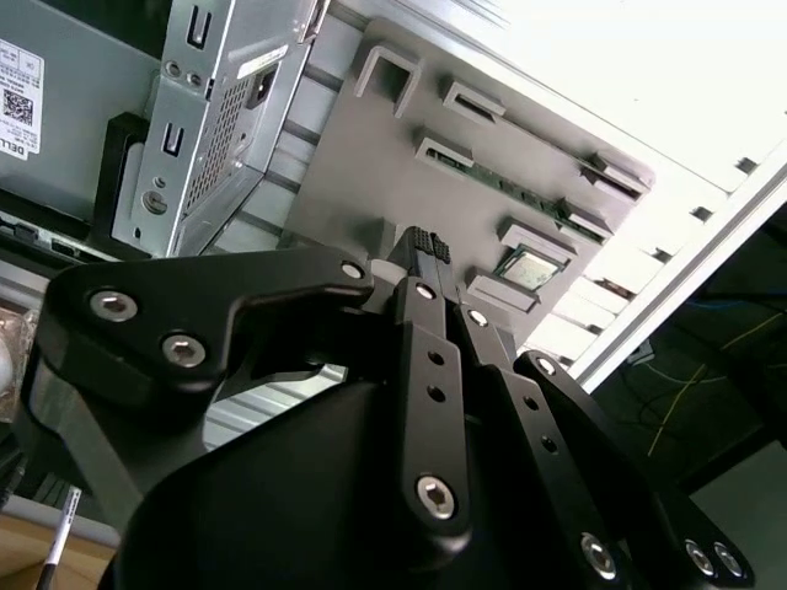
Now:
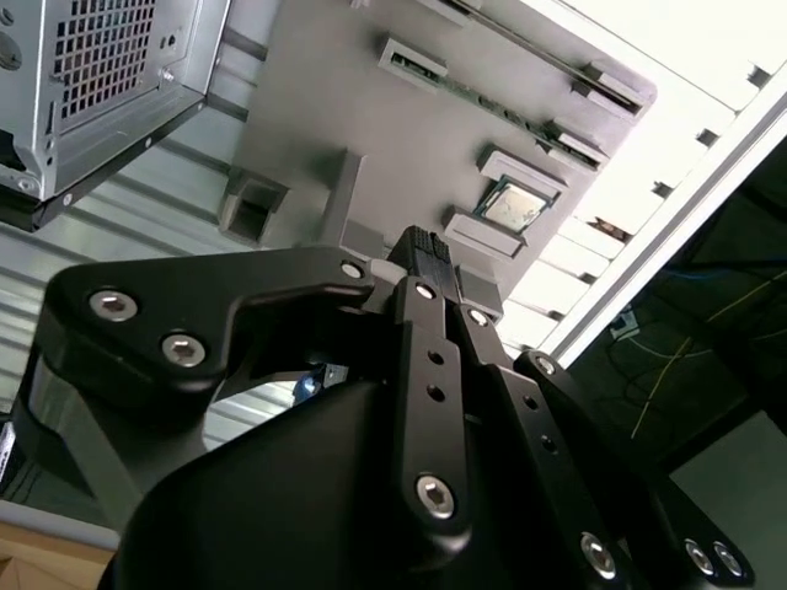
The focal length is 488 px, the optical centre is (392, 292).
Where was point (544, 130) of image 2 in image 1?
[556, 209]
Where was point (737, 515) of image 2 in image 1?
[752, 544]
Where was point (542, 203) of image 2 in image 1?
[554, 268]
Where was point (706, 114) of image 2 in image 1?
[700, 195]
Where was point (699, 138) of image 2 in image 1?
[694, 213]
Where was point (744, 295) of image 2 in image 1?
[760, 324]
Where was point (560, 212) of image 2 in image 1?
[570, 275]
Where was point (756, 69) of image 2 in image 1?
[744, 158]
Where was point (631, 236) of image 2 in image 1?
[634, 295]
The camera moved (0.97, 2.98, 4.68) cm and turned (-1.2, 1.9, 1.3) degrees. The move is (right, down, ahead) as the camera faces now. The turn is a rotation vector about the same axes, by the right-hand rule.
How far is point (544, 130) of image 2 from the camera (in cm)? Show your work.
Match in image 1: (556, 209)
Lens distortion: small
With the camera's turn undone = (556, 209) rotated by (1.2, -1.9, -1.3) degrees = (537, 196)
Disparity in y = 196 - 130 = 66 px
Pixels from centre = 196 - 292 = -96 px
Depth = (focal length * move down - pixels from centre * move ahead) / disparity = (488 * 2.98 - (-96) * 4.68) / 66 = (1454.24 - (-449.28)) / 66 = 1903.52 / 66 = 28.8 cm
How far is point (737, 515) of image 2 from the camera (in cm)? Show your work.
Match in image 1: (752, 544)
Lens distortion: small
With the camera's turn undone = (752, 544) rotated by (1.2, -1.9, -1.3) degrees = (729, 518)
Disparity in x = 729 - 737 = -8 px, too small to triangulate
Depth: about 147.8 cm
